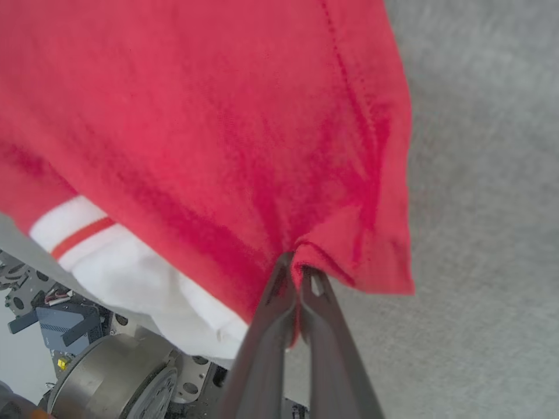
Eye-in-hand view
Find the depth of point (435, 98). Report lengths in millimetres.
Roughly 95 millimetres from the viewpoint.
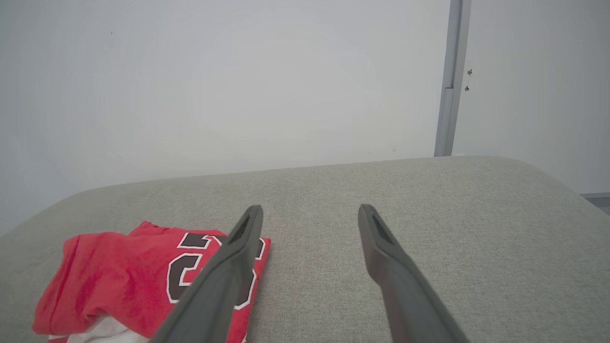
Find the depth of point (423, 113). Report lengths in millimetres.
Roughly 587 millimetres from the viewpoint.
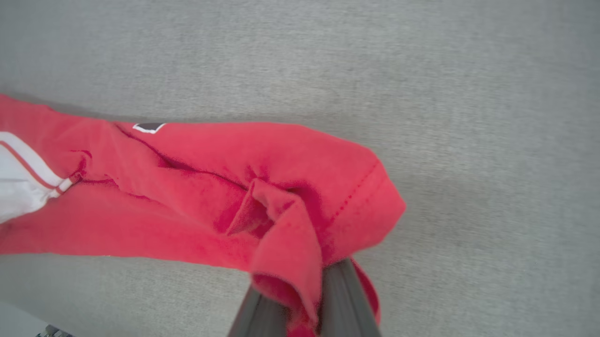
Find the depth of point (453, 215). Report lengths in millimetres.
Roughly 159 millimetres from the viewpoint.
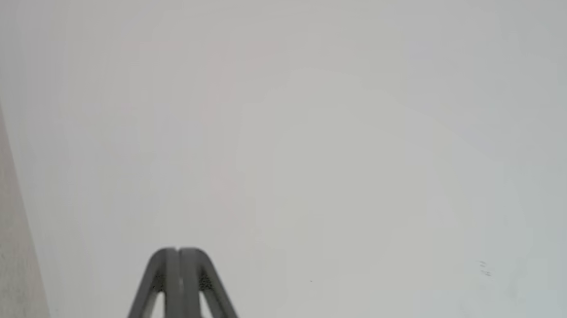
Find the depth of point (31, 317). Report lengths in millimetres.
Roughly 345 millimetres from the viewpoint.
